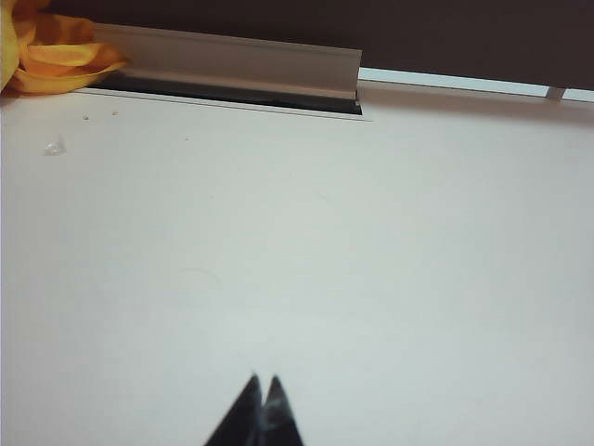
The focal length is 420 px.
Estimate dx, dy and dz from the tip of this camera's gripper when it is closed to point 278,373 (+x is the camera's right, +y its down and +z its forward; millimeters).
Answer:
(-5, 45, 139)

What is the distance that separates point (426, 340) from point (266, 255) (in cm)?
12.4

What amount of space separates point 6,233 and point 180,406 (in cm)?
19.8

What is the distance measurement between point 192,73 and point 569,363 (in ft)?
1.855

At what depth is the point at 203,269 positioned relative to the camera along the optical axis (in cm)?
29.3

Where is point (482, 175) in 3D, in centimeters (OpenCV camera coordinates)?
(18.4, -5.1, 43.9)

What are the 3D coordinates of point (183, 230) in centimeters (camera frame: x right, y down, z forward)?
(-9.4, 0.5, 32.5)

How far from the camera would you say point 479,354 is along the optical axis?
10.13 inches

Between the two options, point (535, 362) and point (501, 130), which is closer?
point (535, 362)

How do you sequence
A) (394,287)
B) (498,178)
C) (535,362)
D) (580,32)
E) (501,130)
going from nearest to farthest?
1. (535,362)
2. (394,287)
3. (498,178)
4. (501,130)
5. (580,32)

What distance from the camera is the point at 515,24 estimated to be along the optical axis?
0.593 meters

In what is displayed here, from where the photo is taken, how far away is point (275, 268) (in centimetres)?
30.1

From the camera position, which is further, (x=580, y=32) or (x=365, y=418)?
(x=580, y=32)

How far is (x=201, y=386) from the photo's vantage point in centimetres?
22.4

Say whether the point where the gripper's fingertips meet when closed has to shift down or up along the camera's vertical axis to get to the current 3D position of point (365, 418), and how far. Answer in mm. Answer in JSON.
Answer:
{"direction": "down", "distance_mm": 62}

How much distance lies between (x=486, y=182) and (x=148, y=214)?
323mm

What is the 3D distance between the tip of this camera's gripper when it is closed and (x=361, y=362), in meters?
0.161

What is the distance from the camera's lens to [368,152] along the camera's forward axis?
457mm

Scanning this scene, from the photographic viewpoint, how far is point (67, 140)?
42.2 cm

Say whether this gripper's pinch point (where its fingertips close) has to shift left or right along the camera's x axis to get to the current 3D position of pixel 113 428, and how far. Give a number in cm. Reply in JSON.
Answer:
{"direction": "left", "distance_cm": 8.3}

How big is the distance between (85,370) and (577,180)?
18.73 inches

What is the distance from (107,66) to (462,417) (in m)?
0.583

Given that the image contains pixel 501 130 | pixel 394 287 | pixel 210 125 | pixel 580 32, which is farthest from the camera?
pixel 580 32

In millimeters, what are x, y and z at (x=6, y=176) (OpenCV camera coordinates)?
(-258, -41, 364)

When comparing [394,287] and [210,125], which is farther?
[210,125]

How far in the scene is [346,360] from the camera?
0.245 metres

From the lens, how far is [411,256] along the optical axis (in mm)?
324
